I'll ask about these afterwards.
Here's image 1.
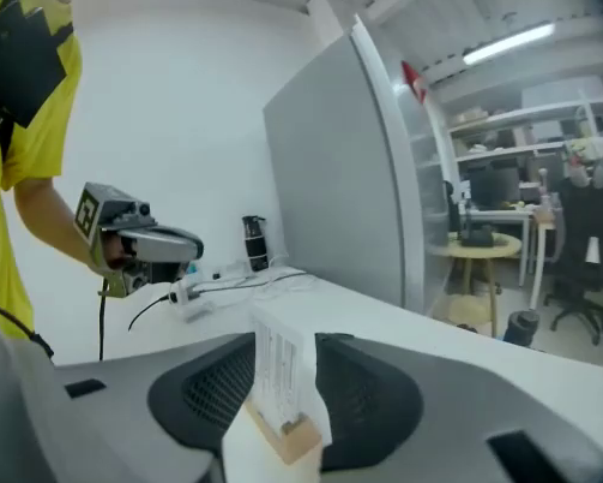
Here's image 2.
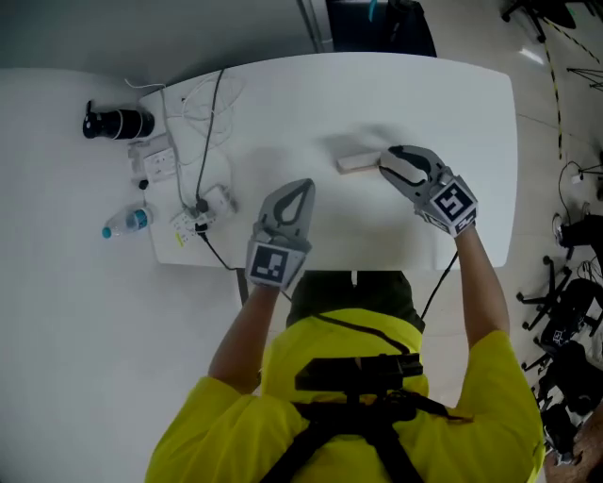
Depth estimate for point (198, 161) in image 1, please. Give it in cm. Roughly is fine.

It's roughly 68 cm from the lens.

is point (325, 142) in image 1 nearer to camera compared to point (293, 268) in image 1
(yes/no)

Yes

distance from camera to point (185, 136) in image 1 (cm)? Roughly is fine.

Estimated at 64 cm.

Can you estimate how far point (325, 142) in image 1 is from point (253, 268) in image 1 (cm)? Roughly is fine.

Just about 57 cm.

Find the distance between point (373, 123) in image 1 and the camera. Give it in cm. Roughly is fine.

Close to 39 cm.

